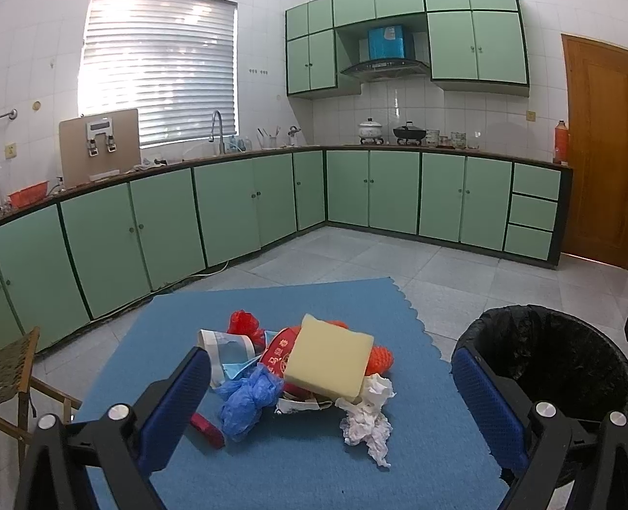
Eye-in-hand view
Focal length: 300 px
How long would a straight line from the crumpled blue glove at <247, 397> to the surface at <369, 482> be? A rough figure will do. 16 centimetres
How far back from the lens is the pale yellow sponge at <329, 360>? A rough figure will do. 32 centimetres
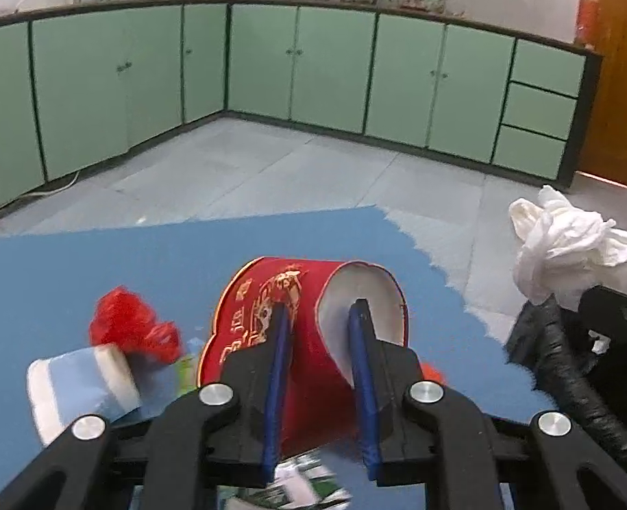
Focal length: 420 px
How long would a straight line from the green-and-white wrapper at <285, 500> to the red plastic scrap at <127, 328> be? A rough figure will do. 15 centimetres
How far back from the lens is the blue-and-white paper cup at <86, 383>? A rough figure will do. 23 centimetres
